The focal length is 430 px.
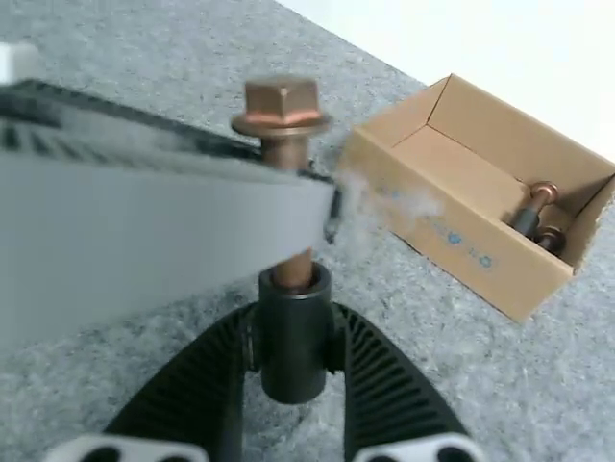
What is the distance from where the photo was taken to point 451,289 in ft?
0.889

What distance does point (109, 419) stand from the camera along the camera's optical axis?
17.6cm

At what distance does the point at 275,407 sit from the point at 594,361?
193mm

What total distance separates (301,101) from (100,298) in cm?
5.4

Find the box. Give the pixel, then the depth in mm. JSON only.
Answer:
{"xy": [452, 236], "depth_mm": 263}

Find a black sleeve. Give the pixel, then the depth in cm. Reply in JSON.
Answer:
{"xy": [290, 332], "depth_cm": 10.7}

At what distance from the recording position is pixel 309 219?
8.8 cm

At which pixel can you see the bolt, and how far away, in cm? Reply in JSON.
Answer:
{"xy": [281, 110], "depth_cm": 8.2}

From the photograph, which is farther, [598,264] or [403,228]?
[598,264]

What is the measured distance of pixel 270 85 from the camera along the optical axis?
0.269ft

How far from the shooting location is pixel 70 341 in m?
0.194

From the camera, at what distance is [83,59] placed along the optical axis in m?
0.350

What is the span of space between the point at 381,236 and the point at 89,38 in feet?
1.002

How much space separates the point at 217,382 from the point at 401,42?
0.456 m

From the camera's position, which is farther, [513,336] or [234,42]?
[234,42]

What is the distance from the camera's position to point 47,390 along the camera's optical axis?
178 millimetres

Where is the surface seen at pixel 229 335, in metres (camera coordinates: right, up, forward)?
(-0.022, -0.026, 0.107)

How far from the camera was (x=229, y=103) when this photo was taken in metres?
0.355

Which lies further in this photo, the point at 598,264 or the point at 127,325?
the point at 598,264

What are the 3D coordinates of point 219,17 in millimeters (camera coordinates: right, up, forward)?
(-107, 228, 463)
